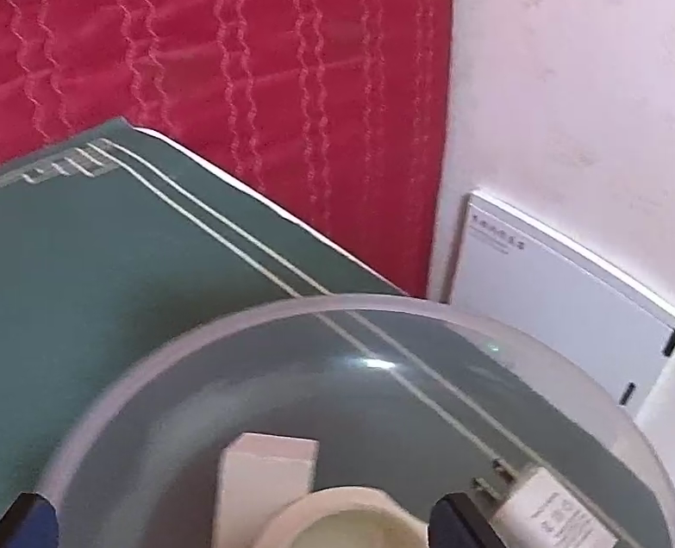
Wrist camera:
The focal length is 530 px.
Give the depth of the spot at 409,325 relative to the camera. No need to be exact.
22 cm

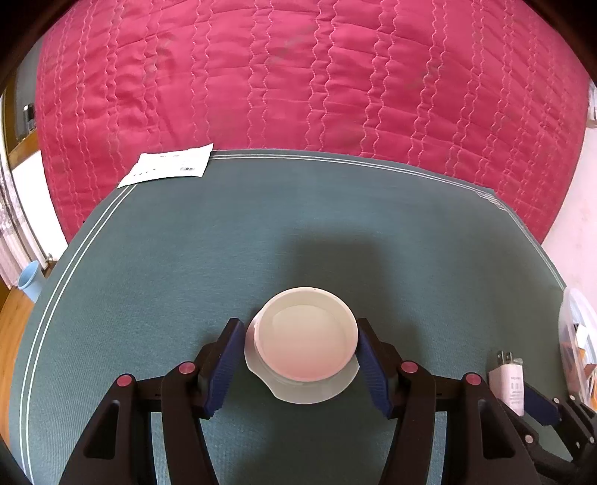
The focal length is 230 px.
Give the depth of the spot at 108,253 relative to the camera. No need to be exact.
17 cm

